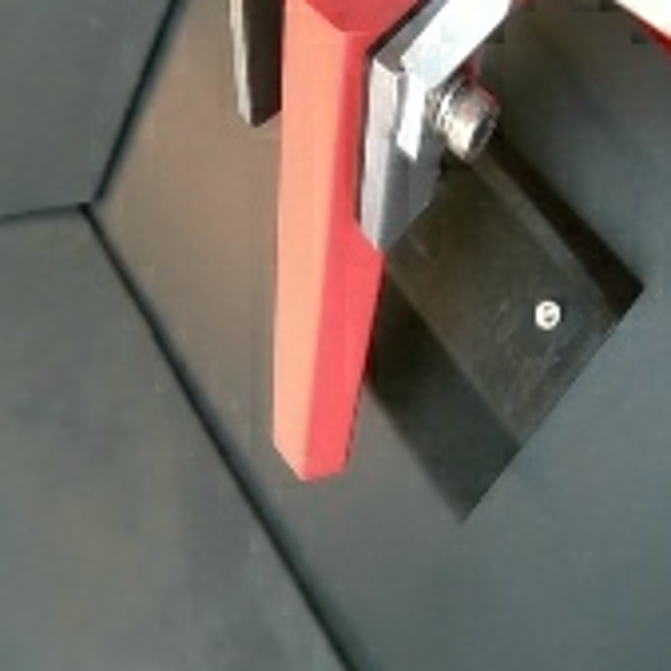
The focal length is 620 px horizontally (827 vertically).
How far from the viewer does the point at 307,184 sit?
14.6cm

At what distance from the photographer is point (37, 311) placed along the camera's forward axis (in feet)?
1.41

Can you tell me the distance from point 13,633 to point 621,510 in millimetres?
336

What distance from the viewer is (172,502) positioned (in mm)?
391

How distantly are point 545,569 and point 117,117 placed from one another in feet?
1.10

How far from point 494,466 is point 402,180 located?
0.19 m

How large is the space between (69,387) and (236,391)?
117 millimetres

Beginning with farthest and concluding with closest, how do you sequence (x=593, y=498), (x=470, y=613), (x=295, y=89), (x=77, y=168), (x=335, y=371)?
(x=77, y=168) > (x=470, y=613) > (x=593, y=498) > (x=335, y=371) > (x=295, y=89)

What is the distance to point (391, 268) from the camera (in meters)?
0.32

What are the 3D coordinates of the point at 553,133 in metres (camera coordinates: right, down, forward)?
(0.099, -0.069, 0.280)

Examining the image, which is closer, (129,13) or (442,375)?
(442,375)

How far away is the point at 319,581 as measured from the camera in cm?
38.2

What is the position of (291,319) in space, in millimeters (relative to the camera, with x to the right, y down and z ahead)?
(-13, -4, 187)

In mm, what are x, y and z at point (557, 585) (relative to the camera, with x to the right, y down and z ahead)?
(105, 88, 307)

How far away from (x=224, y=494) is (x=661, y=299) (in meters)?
0.26

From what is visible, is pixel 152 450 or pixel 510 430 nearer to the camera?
pixel 510 430

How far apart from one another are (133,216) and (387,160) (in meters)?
0.35

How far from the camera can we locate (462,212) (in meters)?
0.30

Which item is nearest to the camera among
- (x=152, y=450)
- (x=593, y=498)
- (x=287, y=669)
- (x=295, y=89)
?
(x=295, y=89)

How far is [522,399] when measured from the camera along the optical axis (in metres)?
0.30

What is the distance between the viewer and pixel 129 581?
377mm

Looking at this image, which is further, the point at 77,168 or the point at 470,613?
the point at 77,168

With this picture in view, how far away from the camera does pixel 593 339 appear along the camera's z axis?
0.28 metres
